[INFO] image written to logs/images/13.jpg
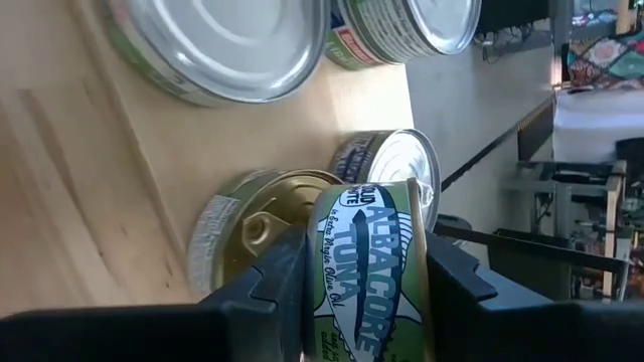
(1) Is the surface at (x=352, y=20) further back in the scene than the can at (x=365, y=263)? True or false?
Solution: True.
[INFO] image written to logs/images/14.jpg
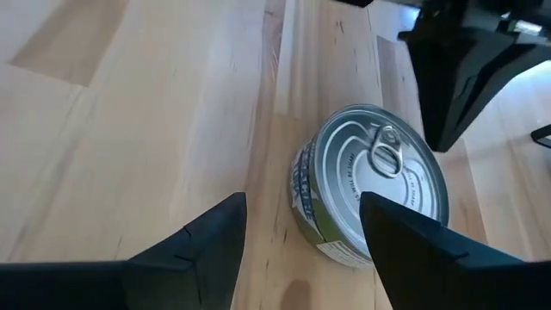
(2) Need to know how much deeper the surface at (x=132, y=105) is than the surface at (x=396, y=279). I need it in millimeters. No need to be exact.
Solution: About 58 millimeters.
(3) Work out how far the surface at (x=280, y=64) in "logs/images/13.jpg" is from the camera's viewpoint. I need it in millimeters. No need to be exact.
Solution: About 133 millimeters.
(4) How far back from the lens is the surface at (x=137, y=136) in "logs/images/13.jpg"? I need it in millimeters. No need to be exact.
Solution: About 129 millimeters.
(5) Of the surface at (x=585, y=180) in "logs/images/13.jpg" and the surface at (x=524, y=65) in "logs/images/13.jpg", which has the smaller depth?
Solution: The surface at (x=585, y=180) in "logs/images/13.jpg".
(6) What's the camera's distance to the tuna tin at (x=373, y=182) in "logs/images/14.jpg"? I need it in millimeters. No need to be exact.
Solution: About 143 millimeters.
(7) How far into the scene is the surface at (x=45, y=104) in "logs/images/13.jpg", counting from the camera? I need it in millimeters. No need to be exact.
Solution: About 141 millimeters.
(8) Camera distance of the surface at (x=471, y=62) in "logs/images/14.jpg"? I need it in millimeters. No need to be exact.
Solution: About 152 millimeters.
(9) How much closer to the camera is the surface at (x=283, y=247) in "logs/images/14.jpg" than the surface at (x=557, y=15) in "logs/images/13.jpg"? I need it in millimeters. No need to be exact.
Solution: 1986 millimeters.
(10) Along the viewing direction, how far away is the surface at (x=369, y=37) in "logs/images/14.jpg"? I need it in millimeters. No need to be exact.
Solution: About 243 millimeters.
